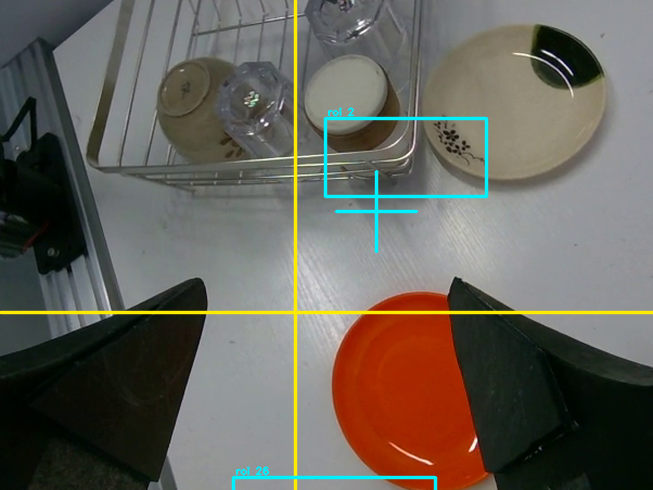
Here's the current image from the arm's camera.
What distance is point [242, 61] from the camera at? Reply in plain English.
From where the picture was taken, point [242, 61] is about 513 mm away.
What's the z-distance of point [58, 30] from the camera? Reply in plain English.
The image puts point [58, 30] at a depth of 672 mm.
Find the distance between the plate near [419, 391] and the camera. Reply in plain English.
The camera is separated from the plate near [419, 391] by 346 mm.
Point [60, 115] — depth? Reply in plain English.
The camera depth at point [60, 115] is 604 mm.
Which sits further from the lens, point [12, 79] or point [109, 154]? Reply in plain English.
For point [109, 154] versus point [12, 79], the deeper object is point [12, 79].
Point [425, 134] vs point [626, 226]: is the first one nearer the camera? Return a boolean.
False
